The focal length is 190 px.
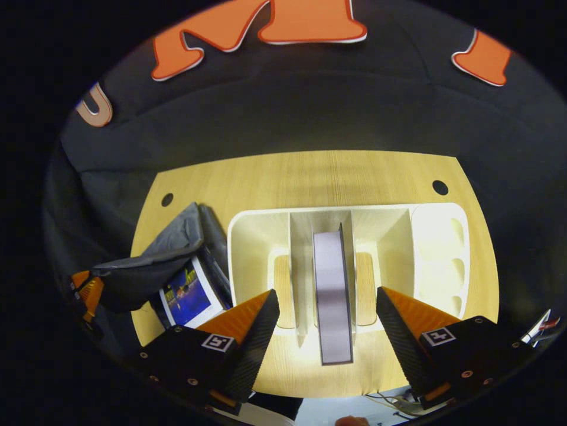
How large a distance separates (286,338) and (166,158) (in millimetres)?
689

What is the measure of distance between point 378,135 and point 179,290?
654 mm

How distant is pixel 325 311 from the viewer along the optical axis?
0.145 meters

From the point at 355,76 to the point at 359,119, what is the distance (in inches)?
5.95

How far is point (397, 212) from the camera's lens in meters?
0.229

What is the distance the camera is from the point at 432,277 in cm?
18.7

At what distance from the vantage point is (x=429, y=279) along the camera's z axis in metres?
0.188

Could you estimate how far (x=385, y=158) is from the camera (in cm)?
48.5

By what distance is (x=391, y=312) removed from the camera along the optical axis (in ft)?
0.313

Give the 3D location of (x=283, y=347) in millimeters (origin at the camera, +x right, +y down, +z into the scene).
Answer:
(-18, 316, 308)

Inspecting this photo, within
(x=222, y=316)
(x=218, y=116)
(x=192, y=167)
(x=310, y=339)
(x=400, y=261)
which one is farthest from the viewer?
(x=192, y=167)

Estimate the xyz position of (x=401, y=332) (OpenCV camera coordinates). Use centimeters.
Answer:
(6.2, 7.8, 7.1)

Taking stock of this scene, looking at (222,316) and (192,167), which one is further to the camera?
(192,167)

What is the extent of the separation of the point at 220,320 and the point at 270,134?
49.7cm

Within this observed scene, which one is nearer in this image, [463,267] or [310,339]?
[463,267]

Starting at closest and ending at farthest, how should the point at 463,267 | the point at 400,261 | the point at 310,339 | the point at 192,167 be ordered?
1. the point at 463,267
2. the point at 400,261
3. the point at 310,339
4. the point at 192,167

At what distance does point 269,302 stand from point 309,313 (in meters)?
0.247

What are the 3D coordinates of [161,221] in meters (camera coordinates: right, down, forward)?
(-0.404, 0.027, 0.529)

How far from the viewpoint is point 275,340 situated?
0.319 metres

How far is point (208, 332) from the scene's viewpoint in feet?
0.270

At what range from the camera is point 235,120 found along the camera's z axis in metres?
0.417

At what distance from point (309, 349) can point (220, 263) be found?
27.7cm

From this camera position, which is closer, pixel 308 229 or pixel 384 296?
pixel 384 296
